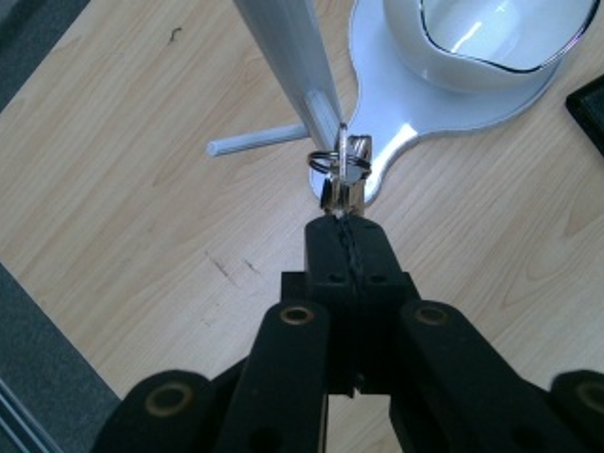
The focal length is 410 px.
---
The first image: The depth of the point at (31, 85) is 40.4 cm.
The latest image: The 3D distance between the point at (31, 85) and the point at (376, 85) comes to 34.0 cm.
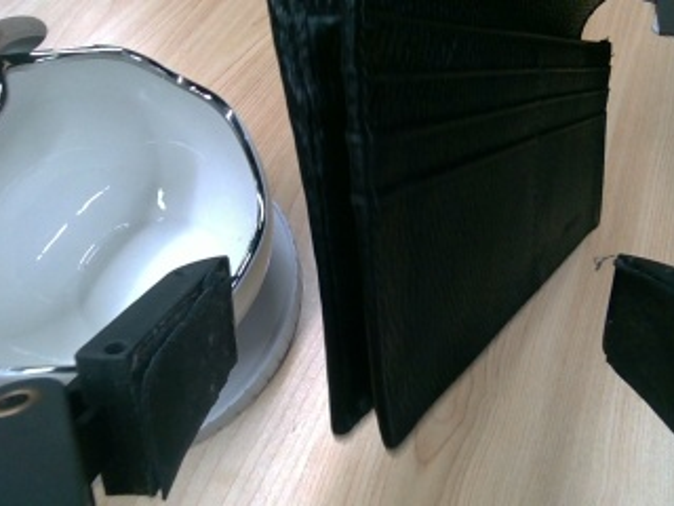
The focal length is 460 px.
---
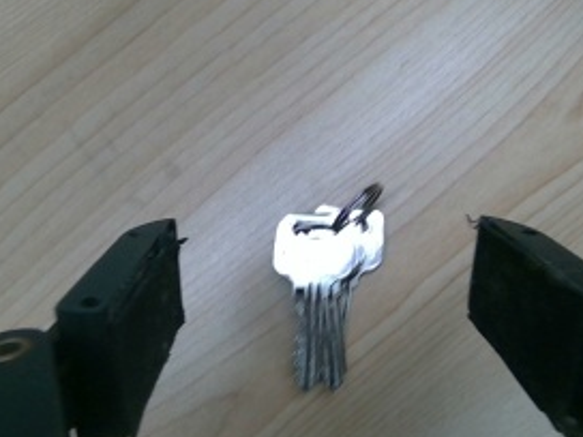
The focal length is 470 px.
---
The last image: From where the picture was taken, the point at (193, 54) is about 16.3 cm away.
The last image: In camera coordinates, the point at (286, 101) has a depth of 15.8 cm.
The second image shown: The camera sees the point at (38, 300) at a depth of 21.5 cm.
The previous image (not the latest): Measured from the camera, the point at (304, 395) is 21.7 cm away.
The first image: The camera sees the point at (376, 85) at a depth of 33.0 cm.
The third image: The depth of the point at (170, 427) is 14.3 cm.
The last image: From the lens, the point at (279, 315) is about 14.6 cm away.
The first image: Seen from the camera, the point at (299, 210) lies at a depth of 34.5 cm.
